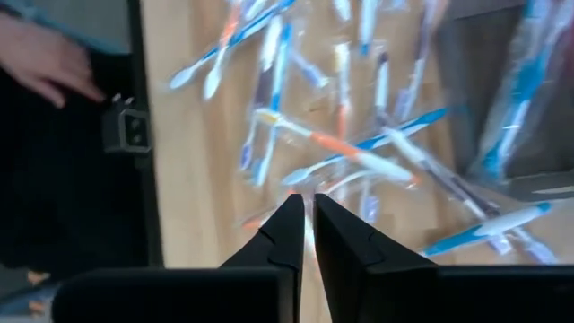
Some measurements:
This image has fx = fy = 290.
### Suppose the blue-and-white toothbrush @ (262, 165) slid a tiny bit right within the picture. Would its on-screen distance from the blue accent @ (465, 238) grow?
no

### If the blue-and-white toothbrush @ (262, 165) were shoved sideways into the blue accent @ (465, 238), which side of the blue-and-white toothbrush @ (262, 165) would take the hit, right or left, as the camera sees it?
right

